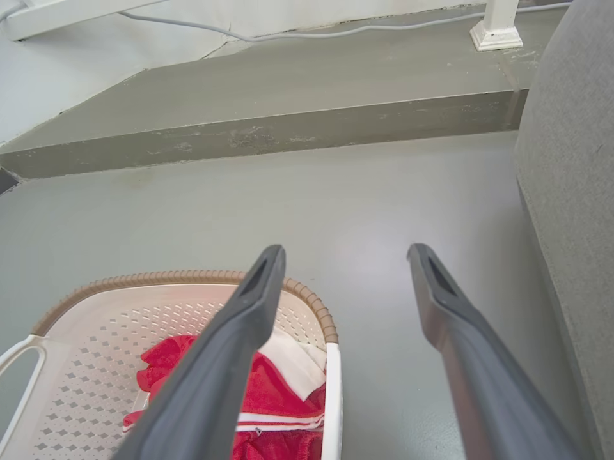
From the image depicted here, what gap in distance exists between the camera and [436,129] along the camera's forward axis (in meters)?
0.478

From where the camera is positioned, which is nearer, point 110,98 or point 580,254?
point 580,254

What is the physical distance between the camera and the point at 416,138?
49.7cm

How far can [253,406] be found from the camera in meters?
0.289

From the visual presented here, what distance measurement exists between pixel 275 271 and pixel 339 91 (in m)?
0.475

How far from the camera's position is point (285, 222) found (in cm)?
46.9

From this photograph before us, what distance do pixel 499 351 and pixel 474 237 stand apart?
35.3cm

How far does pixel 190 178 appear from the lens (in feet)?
1.921

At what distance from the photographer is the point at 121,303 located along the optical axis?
321 mm

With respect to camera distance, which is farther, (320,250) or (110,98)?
(110,98)

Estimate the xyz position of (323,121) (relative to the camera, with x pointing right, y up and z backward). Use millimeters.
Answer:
(29, 175, -500)

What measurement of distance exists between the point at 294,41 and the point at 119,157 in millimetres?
424

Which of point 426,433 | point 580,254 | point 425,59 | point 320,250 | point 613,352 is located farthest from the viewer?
point 425,59

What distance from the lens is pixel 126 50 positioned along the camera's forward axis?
708mm

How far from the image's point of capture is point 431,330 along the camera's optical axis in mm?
84

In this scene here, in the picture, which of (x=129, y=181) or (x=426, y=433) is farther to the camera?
(x=129, y=181)

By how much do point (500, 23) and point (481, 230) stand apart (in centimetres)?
35.2

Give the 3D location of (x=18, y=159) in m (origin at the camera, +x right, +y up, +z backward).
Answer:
(-0.595, 0.146, -0.677)

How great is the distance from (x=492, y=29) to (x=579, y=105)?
15.63 inches

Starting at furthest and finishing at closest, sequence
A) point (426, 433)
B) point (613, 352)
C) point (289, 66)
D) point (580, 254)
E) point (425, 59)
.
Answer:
point (289, 66), point (425, 59), point (426, 433), point (580, 254), point (613, 352)

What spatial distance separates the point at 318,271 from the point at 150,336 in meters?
0.206

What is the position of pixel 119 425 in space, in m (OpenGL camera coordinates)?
(-0.201, -0.210, -0.347)

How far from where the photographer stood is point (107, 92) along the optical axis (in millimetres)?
718
